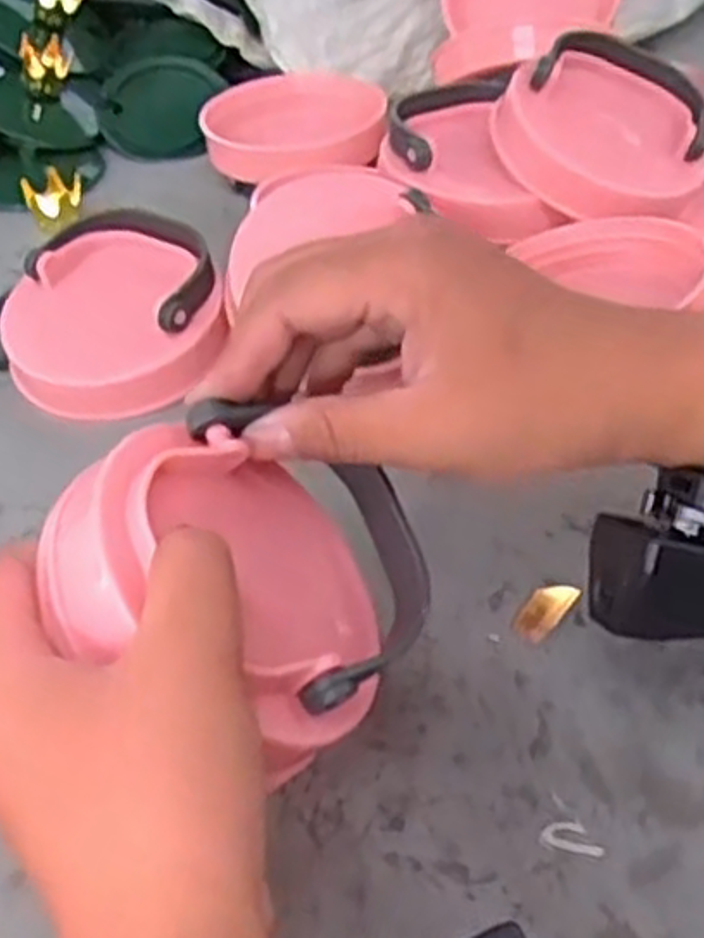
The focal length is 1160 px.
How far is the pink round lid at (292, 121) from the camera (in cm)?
61.0
